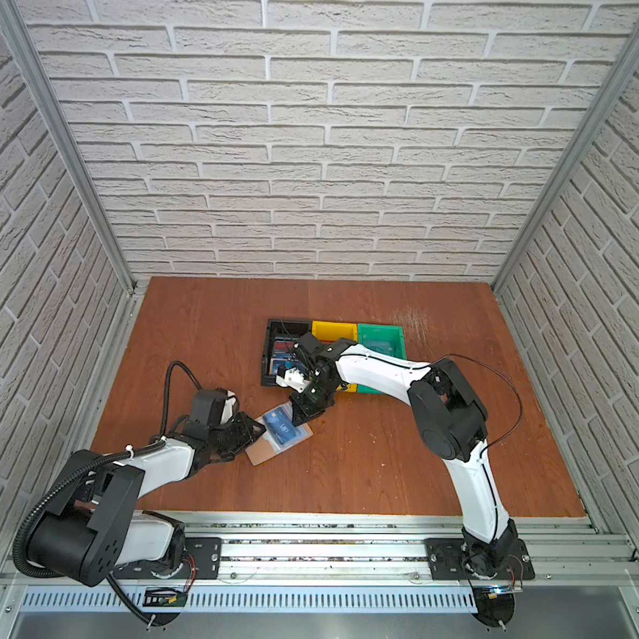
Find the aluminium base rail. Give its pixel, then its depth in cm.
(255, 555), 77.0 cm
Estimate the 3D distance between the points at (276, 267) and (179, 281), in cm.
31.9
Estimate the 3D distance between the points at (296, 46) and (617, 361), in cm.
93.0
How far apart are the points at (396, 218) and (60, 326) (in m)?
0.92
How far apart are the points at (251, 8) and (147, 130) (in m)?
0.35
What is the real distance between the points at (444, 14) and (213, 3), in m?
0.44
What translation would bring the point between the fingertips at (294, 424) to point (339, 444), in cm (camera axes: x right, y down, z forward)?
10.7, 4.3, -1.7
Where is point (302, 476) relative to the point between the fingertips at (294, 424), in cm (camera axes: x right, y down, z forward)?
2.0, 10.0, -6.4
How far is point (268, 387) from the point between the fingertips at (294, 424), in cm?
12.2
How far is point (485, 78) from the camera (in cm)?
82.6
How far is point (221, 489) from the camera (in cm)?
84.4
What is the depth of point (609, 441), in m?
0.83
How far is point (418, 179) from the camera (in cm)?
101.8
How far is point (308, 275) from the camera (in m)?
1.26
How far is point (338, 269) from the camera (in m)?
1.25
